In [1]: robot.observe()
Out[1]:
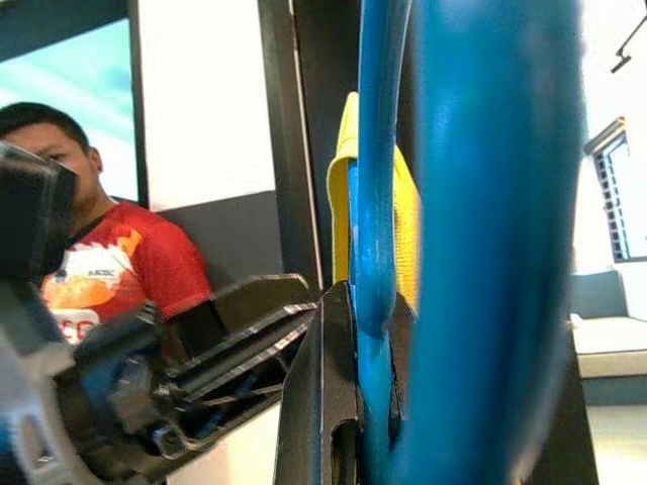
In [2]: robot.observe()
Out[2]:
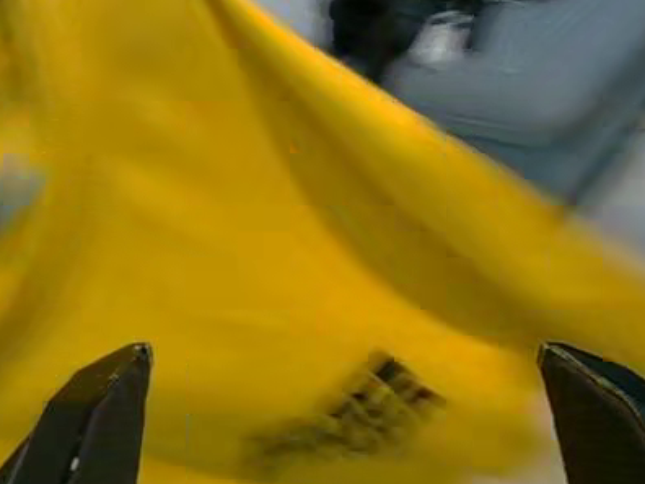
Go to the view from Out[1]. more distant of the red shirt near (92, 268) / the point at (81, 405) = The red shirt near (92, 268).
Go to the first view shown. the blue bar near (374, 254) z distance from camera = 7 cm.
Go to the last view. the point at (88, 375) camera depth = 10 cm.
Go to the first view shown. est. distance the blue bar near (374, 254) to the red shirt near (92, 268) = 89 cm.
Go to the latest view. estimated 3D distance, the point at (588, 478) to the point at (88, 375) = 8 cm.
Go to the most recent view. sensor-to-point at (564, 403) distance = 11 cm.
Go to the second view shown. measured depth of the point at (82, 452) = 8 cm.
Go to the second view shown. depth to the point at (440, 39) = 97 cm.
